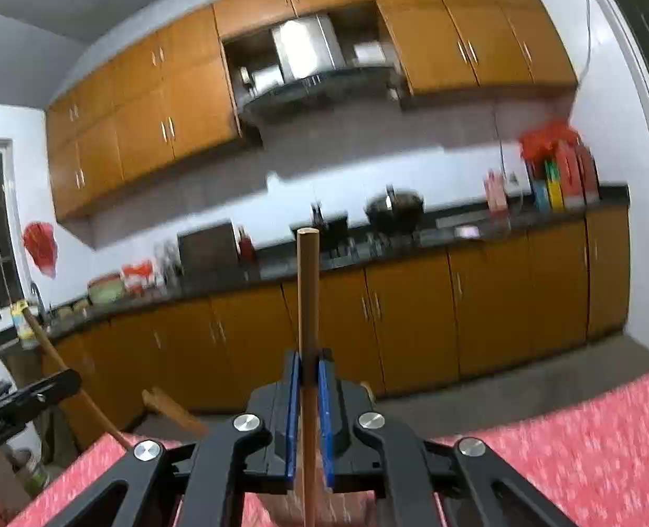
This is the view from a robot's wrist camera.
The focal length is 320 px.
**Question:** Give me the range from the camera to the point at (189,409). [m] Tell me briefly.
**Answer:** Approximately 1.7m.

**Question:** Work out whether the point at (58,270) or the point at (84,480) is the more distant one. Answer in a sentence.
**Answer:** The point at (58,270) sits farther back.

**Question:** If you measured from the camera, would the point at (157,196) or the point at (455,287) be closer? Tell me briefly.
**Answer:** Going with the point at (455,287).

**Question:** What's the as-the-crow-flies distance from the point at (455,287) to the point at (157,196) in m? Answer in a sentence.
**Answer:** My estimate is 2.0m.

**Question:** What's the depth to the point at (44,305) in m? Answer in a sentence.
**Answer:** It's about 1.5m away.

